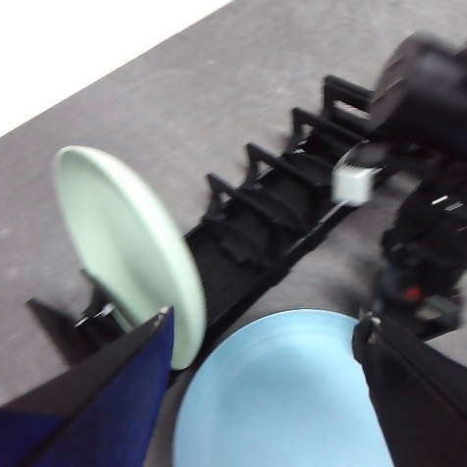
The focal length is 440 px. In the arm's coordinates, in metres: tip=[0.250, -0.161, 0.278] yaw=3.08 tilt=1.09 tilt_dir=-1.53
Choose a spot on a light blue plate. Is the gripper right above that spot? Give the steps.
Light blue plate: at (279, 397)
Where the gripper would land: below the picture
Gap right in the picture ≈ -0.038 m
Gap up in the picture ≈ 0.082 m
Picture right, in the arm's axes = (cos(yaw), sin(yaw)) = (cos(3.08), sin(3.08)) = (-0.998, 0.062)
Picture up, in the arm's axes = (-sin(yaw), cos(yaw)) = (-0.062, -0.998)
Move = gap right · picture right + gap up · picture up = -0.038 · (-0.998, 0.062) + 0.082 · (-0.062, -0.998) = (0.033, -0.084) m
Goal = tip + move = (0.250, -0.161) + (0.033, -0.084) = (0.283, -0.245) m
Length of the move = √(0.033² + (-0.084)²) = 0.090 m
Lined up (within 0.02 m)? 0.090 ≥ 0.02, so no
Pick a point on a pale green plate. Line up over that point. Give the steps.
Pale green plate: at (127, 241)
Where the gripper would land: below the picture
Gap right in the picture ≈ -0.160 m
Gap up in the picture ≈ 0.194 m
Picture right, in the arm's axes = (cos(yaw), sin(yaw)) = (cos(3.08), sin(3.08)) = (-0.998, 0.062)
Picture up, in the arm's axes = (-sin(yaw), cos(yaw)) = (-0.062, -0.998)
Move = gap right · picture right + gap up · picture up = -0.160 · (-0.998, 0.062) + 0.194 · (-0.062, -0.998) = (0.148, -0.204) m
Goal = tip + move = (0.250, -0.161) + (0.148, -0.204) = (0.398, -0.365) m
Length of the move = √(0.148² + (-0.204)²) = 0.252 m
Lined up before moving (within 0.02 m)? 0.252 ≥ 0.02, so no
